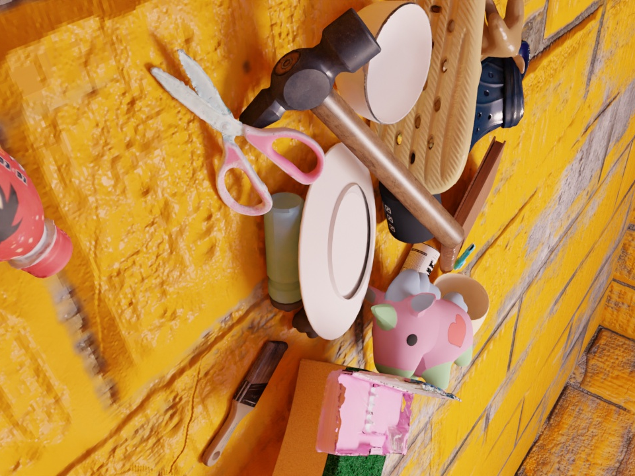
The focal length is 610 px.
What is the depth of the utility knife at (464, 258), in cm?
99.6
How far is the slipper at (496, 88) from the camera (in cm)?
81.5
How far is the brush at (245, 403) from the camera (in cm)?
65.2
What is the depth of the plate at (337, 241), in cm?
64.3
